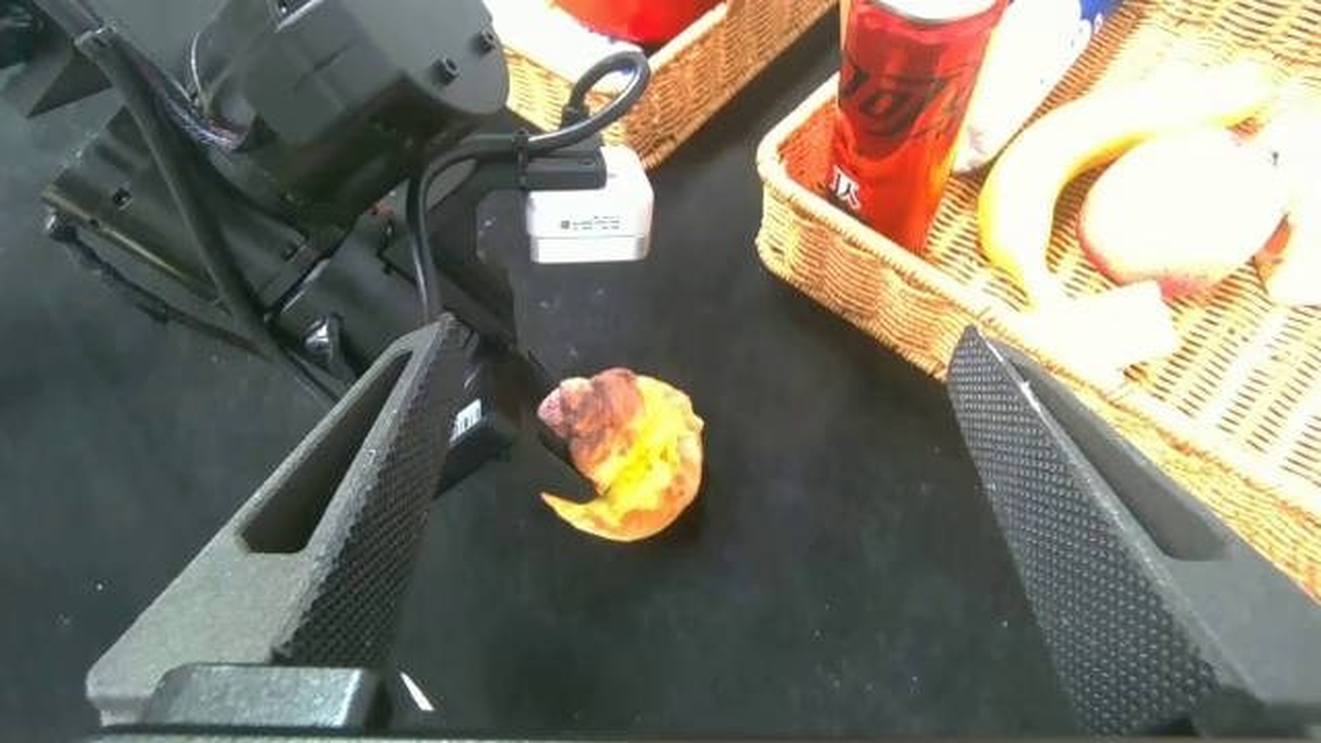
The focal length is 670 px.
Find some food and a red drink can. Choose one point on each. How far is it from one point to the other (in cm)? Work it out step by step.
Food: at (626, 422), depth ≈ 27.8 cm
Red drink can: at (915, 40), depth ≈ 23.4 cm
Gap across the image ≈ 17.1 cm
Depth gap = 27.8 - 23.4 = 4.4 cm
Distance = √(gap across the image² + depth gap²) = √(17.1² + 4.4²) = 17.7 cm
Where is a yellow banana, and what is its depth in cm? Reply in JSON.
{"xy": [1117, 116], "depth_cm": 34.5}
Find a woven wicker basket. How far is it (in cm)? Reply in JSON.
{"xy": [1218, 405], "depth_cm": 30.5}
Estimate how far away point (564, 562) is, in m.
0.311
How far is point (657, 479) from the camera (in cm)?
28.0
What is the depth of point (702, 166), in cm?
41.4
